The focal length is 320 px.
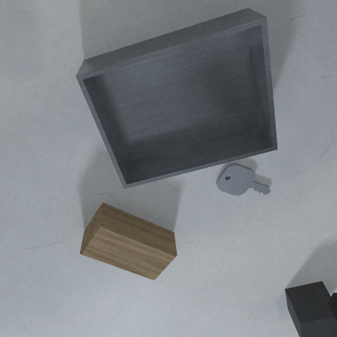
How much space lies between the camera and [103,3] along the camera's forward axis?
0.183 m

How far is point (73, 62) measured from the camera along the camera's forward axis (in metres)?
0.199

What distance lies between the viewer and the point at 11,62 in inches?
7.71

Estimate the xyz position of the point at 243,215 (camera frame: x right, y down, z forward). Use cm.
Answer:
(6.4, 4.1, 28.3)

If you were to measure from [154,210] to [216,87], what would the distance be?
0.115 m

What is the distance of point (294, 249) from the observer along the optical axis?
31.2 centimetres

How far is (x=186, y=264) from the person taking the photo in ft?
1.026

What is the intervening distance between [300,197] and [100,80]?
18.6cm

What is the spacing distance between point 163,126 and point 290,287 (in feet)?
0.762

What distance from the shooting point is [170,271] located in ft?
1.038

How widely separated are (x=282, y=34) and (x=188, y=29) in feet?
0.194

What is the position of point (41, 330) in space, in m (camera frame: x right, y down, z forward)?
(-0.143, 0.182, 0.357)

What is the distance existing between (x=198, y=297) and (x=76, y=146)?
21.1 centimetres

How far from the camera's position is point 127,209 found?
0.269m

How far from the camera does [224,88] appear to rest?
0.703ft

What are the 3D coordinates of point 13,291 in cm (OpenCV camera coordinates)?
(-15.6, 12.3, 31.6)

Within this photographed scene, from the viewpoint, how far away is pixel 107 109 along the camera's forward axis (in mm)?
215

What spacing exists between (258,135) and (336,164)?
0.265ft

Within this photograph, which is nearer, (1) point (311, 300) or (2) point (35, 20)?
(2) point (35, 20)
